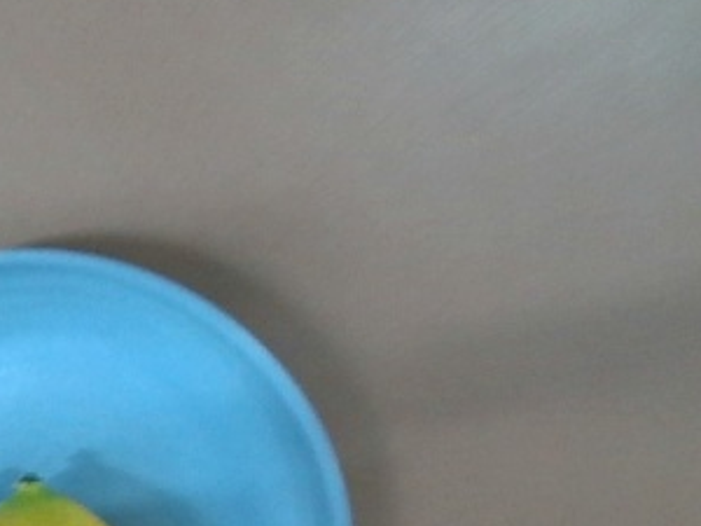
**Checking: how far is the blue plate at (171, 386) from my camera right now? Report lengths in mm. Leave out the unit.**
284

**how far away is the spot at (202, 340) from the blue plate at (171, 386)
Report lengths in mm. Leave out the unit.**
21

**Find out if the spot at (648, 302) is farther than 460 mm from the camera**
no

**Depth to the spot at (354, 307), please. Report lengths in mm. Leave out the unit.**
295

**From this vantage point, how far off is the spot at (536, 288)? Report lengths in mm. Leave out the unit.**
298

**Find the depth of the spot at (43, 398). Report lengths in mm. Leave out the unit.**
284

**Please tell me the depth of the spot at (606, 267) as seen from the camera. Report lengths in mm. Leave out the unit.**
299

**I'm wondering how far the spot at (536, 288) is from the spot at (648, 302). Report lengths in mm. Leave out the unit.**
35

